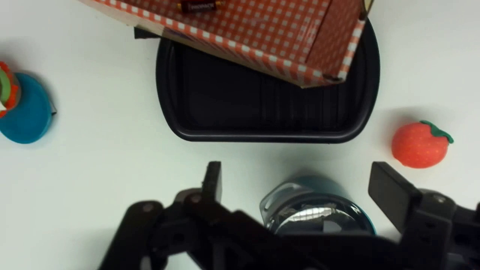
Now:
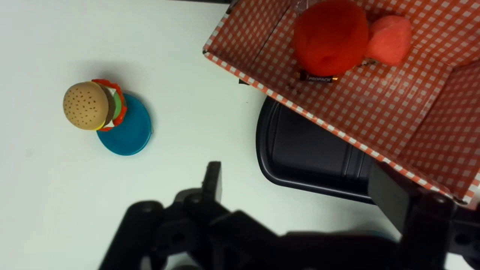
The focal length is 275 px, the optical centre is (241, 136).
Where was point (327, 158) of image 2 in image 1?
[242, 103]
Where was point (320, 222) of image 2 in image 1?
[247, 177]
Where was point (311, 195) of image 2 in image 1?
[234, 150]
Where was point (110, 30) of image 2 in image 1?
out of view
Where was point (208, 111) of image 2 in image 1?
[109, 77]
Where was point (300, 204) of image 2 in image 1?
[226, 162]
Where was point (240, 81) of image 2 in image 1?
[136, 37]
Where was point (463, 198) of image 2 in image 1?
[338, 75]
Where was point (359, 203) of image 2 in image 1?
[290, 147]
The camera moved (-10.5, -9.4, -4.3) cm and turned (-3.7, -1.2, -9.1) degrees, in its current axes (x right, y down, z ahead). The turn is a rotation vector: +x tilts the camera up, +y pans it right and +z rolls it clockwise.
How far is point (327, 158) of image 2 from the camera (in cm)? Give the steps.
Same point in image 1: (242, 103)
Lens distortion: small
Without the rotation = (242, 103) rotated by (3.7, 1.2, 9.1) degrees = (254, 86)
Parallax in x = 254 - 327 = -73 px
Pixels from centre = 254 - 241 = 13 px
Depth = (focal length · move right - pixels from centre · move ahead) / parallax = (275 · (-10.5) - 13 · (-4.3)) / (-73) = (-2887.5 - (-55.9)) / (-73) = -2831.6 / (-73) = 38.8 cm
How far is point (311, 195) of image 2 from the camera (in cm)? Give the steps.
Same point in image 1: (234, 150)
Lens distortion: small
Without the rotation = (234, 150) rotated by (3.7, 1.2, 9.1) degrees = (239, 131)
Parallax in x = 239 - 311 = -72 px
Pixels from centre = 239 - 241 = -2 px
Depth = (focal length · move right - pixels from centre · move ahead) / parallax = (275 · (-10.5) - (-2) · (-4.3)) / (-72) = (-2887.5 - 8.6) / (-72) = -2896.1 / (-72) = 40.2 cm
